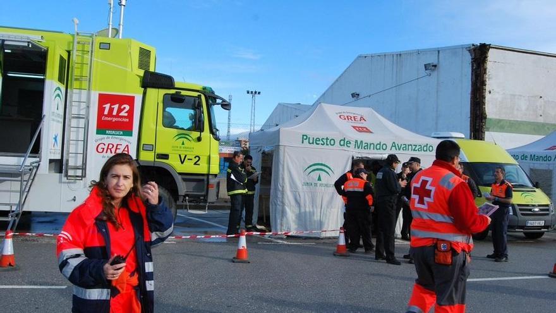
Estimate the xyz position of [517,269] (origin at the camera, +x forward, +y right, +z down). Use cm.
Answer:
(768, 397, 188)

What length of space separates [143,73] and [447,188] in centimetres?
706

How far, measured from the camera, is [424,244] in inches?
149

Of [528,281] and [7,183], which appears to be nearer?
[528,281]

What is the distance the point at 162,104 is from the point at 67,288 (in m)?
4.58

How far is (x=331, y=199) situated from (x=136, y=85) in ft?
15.7

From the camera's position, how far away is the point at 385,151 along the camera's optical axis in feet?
34.9

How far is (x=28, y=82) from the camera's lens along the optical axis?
32.2 ft

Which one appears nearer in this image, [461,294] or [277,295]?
[461,294]

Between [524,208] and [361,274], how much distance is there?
248 inches

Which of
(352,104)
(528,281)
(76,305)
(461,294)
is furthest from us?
(352,104)

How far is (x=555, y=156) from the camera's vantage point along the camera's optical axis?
15828 mm

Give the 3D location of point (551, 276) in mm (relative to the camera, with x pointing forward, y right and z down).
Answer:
(7172, 4235, 1861)

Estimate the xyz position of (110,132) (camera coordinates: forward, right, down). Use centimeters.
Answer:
(895, -324, -46)

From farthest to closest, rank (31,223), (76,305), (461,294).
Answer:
(31,223) → (461,294) → (76,305)

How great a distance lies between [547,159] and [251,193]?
11137 mm

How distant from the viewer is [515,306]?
547 cm

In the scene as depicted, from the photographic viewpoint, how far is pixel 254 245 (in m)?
9.14

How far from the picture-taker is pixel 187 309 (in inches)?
193

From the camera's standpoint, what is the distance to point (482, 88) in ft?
66.9

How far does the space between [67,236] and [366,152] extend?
8787 mm

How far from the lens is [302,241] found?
10008 mm

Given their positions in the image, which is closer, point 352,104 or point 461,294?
point 461,294
